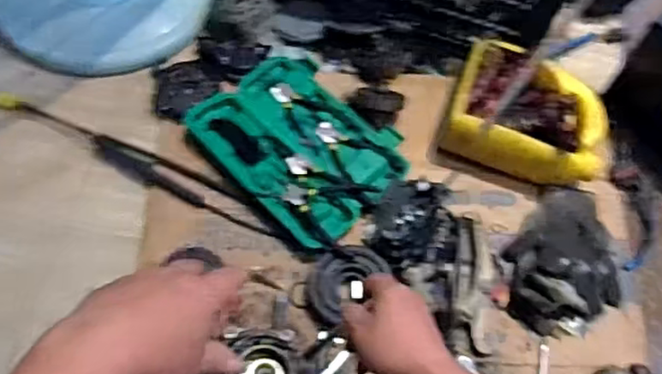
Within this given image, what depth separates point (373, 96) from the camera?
1.026 metres

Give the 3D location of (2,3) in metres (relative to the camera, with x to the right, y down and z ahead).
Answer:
(-0.510, -0.285, 1.012)

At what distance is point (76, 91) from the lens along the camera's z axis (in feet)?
3.351

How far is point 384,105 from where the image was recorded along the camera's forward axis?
1.026 metres

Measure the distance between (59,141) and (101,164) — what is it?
0.073 m

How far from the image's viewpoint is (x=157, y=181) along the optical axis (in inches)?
37.72

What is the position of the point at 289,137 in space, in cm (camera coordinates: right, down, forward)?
(-6.3, -7.4, 98.7)

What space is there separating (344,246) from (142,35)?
0.513 m

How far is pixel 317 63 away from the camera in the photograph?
3.548 feet

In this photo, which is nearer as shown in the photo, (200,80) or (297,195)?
(297,195)

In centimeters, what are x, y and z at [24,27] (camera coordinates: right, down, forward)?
(-47.9, -24.9, 101.7)

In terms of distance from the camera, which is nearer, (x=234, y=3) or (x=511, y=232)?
(x=511, y=232)

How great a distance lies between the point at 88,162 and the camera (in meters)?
0.958

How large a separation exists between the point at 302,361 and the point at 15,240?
487 mm

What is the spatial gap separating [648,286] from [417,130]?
0.397 meters

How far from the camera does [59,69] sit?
3.413 ft

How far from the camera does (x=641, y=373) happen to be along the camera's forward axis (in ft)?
2.785

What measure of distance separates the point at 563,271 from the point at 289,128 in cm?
44.3

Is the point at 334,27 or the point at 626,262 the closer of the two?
the point at 626,262

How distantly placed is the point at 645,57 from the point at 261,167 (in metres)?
0.634

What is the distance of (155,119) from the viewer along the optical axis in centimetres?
99.4
